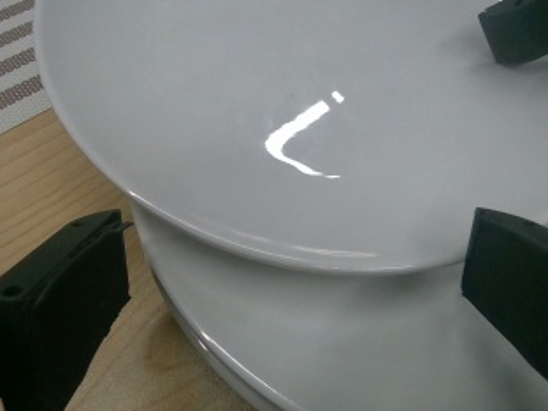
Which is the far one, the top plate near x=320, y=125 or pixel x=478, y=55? Of the pair the top plate near x=320, y=125 and pixel x=478, y=55, the one farther out is pixel x=478, y=55.
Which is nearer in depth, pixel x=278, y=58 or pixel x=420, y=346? Between pixel x=420, y=346 and pixel x=278, y=58, the nearer to the camera turns out to be pixel x=420, y=346.
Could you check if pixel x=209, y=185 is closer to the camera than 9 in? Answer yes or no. Yes.
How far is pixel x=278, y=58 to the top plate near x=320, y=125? As the crow flies, pixel x=278, y=58 to the top plate near x=320, y=125 is 1.4 in.
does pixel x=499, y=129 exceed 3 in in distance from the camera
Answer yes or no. Yes.
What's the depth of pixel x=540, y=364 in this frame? From where the picture was taken, pixel x=540, y=364 is about 2.8 in away.
